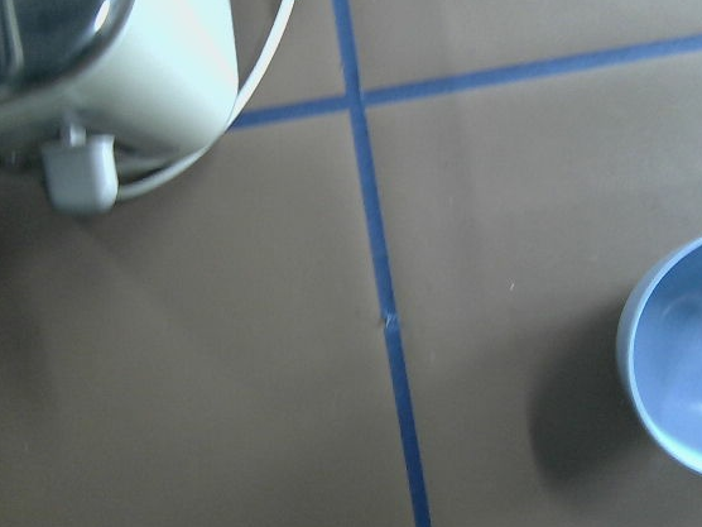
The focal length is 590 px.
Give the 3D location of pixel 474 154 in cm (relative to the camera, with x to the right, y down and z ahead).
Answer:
(7.5, -6.6, 35.5)

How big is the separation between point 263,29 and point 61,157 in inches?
6.94

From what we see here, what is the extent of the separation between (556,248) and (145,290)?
25.2 cm

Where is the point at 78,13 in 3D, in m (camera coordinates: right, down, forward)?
(-0.082, -0.075, 0.177)

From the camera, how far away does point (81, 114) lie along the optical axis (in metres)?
0.213

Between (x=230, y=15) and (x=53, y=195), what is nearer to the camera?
(x=53, y=195)

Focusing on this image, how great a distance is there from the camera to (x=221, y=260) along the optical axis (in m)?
0.360

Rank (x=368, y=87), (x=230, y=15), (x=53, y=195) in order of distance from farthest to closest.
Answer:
(x=368, y=87) > (x=230, y=15) > (x=53, y=195)

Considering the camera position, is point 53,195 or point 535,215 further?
point 535,215

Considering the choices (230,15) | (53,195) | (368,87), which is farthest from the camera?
(368,87)

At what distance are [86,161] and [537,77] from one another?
26.0 centimetres

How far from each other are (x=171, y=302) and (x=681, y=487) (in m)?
0.334

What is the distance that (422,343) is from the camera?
0.360 metres

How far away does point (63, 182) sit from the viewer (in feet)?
0.726

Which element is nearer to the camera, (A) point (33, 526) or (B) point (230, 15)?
(B) point (230, 15)

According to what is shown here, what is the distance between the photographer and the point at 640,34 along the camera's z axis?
0.351 meters

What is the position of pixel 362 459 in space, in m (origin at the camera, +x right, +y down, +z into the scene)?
(0.007, 0.121, 0.362)

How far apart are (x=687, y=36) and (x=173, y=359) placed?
14.50 inches

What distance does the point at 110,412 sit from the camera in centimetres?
36.3

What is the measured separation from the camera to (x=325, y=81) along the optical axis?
0.355 m

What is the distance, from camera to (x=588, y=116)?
1.160ft

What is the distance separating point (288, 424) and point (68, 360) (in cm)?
14.1

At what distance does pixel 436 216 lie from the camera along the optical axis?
14.07 inches
